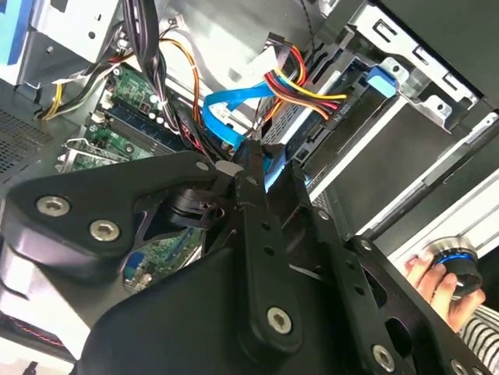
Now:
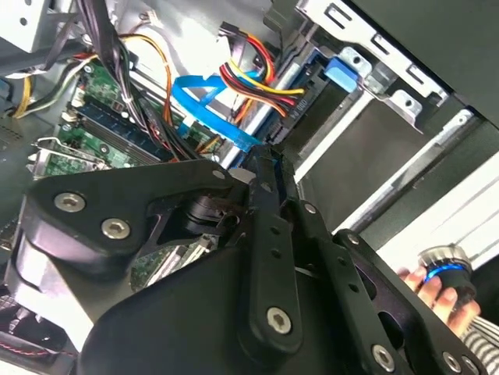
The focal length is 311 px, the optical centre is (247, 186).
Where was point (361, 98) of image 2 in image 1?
[396, 103]
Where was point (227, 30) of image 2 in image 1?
[274, 40]
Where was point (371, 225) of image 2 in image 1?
[403, 217]
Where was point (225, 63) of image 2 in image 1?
[272, 70]
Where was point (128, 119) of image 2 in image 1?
[155, 119]
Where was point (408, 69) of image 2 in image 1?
[444, 77]
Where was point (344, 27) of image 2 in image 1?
[389, 41]
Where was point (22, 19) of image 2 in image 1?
[90, 33]
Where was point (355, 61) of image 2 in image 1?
[395, 69]
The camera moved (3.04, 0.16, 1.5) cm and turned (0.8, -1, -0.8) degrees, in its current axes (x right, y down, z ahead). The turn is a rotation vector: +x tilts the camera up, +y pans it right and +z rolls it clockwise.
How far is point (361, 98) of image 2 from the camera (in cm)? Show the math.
Match in image 1: (396, 103)
Lens distortion: small
Without the rotation = (396, 103) rotated by (-0.8, 1, 0.8) degrees = (403, 109)
Parallax in x = 403 - 361 = 42 px
Pixels from centre = 403 - 247 = 156 px
Depth = (focal length · move right - pixels from centre · move ahead) / parallax = (311 · 3.04 - 156 · 1.5) / 42 = (945.44 - 234) / 42 = 711.44 / 42 = 16.9 cm
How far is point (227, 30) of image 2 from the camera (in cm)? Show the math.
Match in image 1: (274, 40)
Lens distortion: small
Without the rotation = (274, 40) rotated by (-0.8, 1, 0.8) degrees = (281, 45)
Parallax in x = 281 - 227 = 54 px
Pixels from centre = 281 - 247 = 34 px
Depth = (focal length · move right - pixels from centre · move ahead) / parallax = (311 · 3.04 - 34 · 1.5) / 54 = (945.44 - 51) / 54 = 894.44 / 54 = 16.6 cm
